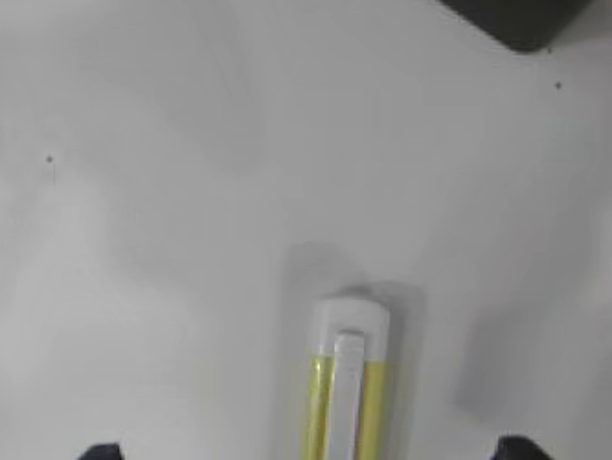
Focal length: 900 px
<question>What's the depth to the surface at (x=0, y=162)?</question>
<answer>Its depth is about 19.1 cm.</answer>
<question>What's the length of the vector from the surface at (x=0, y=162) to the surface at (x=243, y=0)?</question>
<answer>Somewhere around 6.1 cm.</answer>
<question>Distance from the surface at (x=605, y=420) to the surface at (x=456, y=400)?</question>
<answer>I get 3.1 cm.</answer>
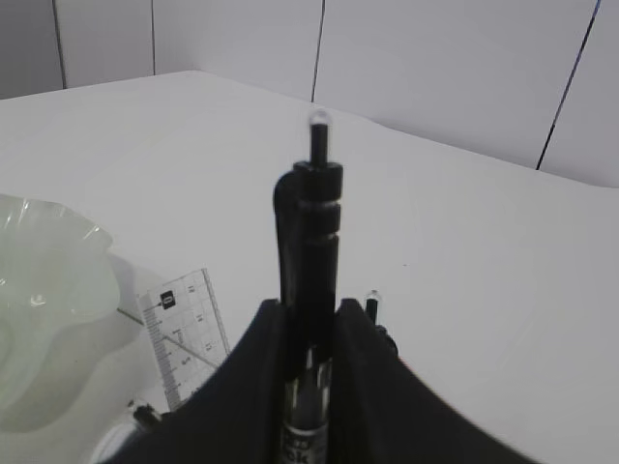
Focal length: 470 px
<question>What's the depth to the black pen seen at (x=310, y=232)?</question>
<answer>Its depth is about 10.1 cm.</answer>
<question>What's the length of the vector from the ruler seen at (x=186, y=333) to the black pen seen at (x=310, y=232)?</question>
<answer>Somewhere around 7.1 cm.</answer>
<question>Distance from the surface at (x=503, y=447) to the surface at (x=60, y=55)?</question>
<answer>I get 139.4 cm.</answer>
